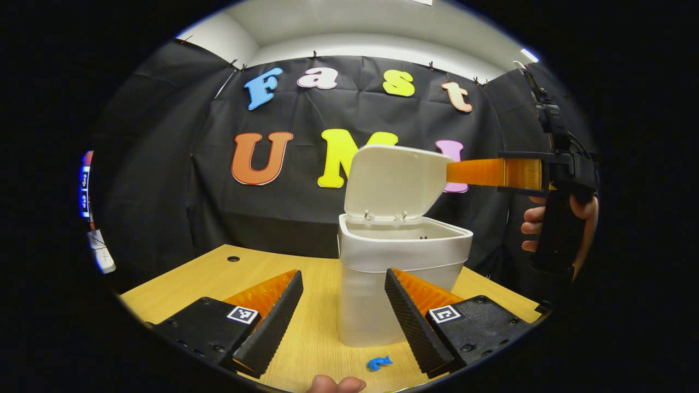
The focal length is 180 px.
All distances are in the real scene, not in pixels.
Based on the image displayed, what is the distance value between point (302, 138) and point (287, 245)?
0.55m

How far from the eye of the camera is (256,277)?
1.353 ft

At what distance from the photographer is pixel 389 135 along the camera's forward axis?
72.3cm

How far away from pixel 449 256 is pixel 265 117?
0.92m

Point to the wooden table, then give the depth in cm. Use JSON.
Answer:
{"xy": [218, 278], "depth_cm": 34.2}

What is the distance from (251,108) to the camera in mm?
689

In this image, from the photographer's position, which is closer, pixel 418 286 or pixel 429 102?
pixel 418 286

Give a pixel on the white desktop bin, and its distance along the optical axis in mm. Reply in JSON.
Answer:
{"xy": [383, 305], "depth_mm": 184}

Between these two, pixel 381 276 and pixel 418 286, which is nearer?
pixel 418 286

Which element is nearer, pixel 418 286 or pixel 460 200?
pixel 418 286

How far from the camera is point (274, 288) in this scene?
0.336ft

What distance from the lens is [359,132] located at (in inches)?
28.47

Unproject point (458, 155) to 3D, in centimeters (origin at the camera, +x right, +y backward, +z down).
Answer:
(54.2, -69.9, -24.9)

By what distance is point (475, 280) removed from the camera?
404 millimetres

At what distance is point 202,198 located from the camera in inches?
26.53

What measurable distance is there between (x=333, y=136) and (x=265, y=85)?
0.56 meters

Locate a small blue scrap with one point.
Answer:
(378, 362)

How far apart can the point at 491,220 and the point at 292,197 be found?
961 millimetres

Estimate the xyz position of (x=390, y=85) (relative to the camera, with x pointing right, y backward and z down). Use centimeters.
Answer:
(23.2, -73.6, -71.2)

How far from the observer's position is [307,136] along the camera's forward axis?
0.72 m
